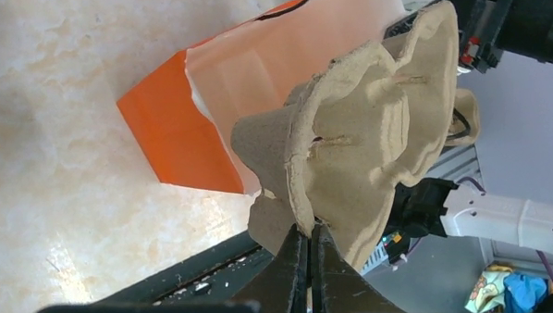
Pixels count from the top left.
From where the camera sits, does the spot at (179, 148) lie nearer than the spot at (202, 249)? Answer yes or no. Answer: yes
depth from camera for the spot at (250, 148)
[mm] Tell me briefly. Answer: Roughly 162 mm.
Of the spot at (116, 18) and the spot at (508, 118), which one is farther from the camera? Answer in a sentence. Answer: The spot at (508, 118) is the more distant one.
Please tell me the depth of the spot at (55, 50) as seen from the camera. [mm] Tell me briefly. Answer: Roughly 472 mm from the viewpoint.
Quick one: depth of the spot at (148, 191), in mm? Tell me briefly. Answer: Roughly 512 mm.
